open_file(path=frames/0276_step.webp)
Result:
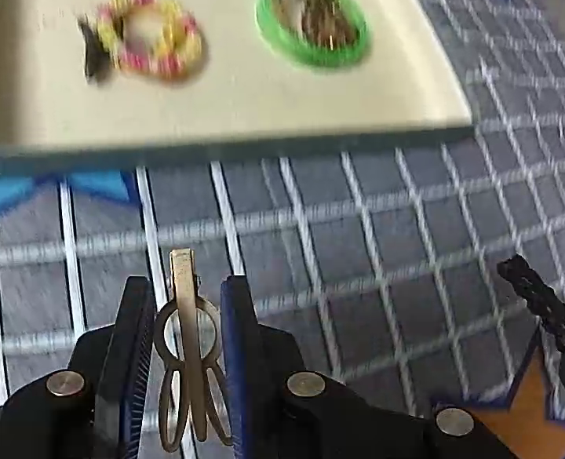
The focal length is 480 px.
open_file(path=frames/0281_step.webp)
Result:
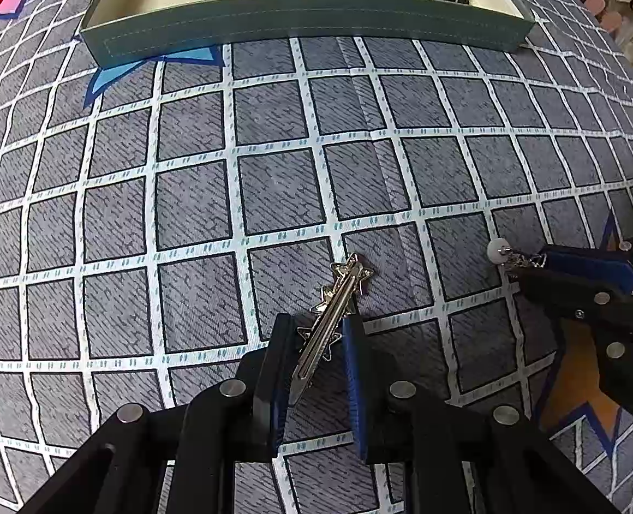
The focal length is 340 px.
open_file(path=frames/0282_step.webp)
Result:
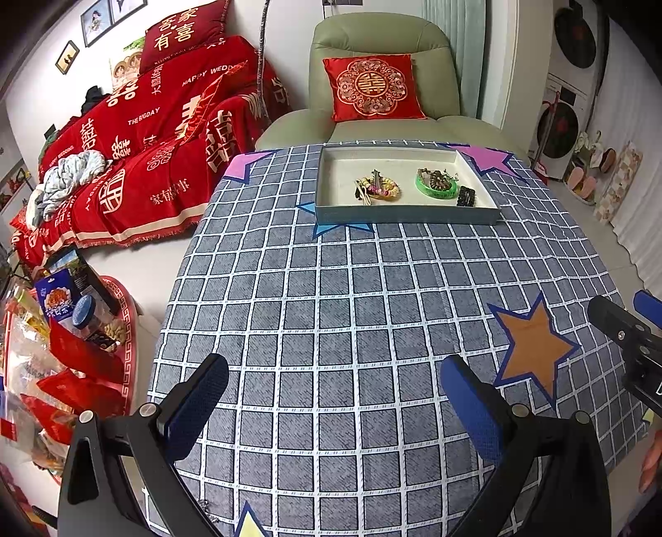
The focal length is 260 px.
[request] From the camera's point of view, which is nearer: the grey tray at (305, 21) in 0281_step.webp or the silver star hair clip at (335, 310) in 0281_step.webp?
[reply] the silver star hair clip
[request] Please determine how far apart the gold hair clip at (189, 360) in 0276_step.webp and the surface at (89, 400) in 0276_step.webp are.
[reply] 4.6cm
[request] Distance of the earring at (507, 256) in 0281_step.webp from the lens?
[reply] 14.2cm
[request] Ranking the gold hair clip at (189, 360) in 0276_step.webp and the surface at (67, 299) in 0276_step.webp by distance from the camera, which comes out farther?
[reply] the surface at (67, 299) in 0276_step.webp
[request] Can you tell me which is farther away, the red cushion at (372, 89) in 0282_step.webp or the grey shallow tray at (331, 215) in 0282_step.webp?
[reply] the red cushion
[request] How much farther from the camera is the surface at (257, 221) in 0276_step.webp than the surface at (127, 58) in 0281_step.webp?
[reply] 9.8cm
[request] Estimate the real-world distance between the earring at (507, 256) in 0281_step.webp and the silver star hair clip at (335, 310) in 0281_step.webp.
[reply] 8.6cm
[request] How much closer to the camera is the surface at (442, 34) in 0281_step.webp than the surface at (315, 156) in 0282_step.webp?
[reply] 33.8cm
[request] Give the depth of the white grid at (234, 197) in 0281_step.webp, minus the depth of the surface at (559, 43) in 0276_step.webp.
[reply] -29.4cm
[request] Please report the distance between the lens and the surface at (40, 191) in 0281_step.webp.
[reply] 13.1cm
